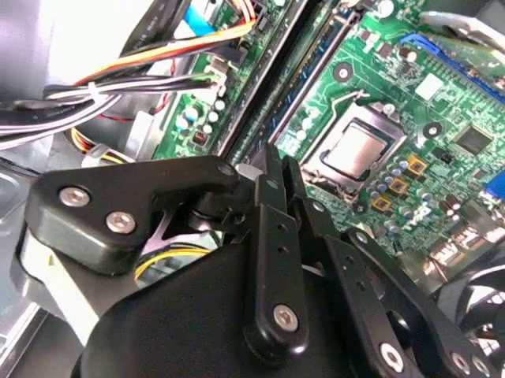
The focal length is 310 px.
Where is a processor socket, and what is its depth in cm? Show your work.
Location: (357, 143)
Edges: (321, 187), (381, 112)
Apparent span = √((381 - 321)² + (187 - 112)²) = 96 px
True span ≈ 6.5 cm
Depth = focal length · true span / apparent span = 310 · 6.5 / 96 = 21.0 cm
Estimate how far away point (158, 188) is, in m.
0.090
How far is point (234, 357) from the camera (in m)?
0.060
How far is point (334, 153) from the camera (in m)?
0.211
